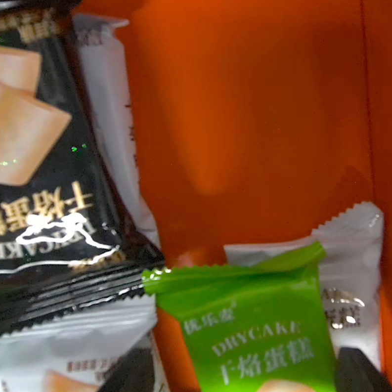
1. distance camera the spot at pixel (323, 72)
(1) 0.030 m
(2) 0.106 m
(3) 0.056 m
(2)
2. From the spot at pixel (301, 331), how far is the spot at pixel (184, 113)?
(1) 0.075 m
(2) 0.046 m
(3) 0.198 m
(4) 0.122 m
(1)
3. Estimate the distance that separates the spot at pixel (368, 17) and the spot at pixel (62, 267).
(1) 0.389 m
(2) 0.060 m
(3) 0.112 m
(4) 0.209 m
(3)
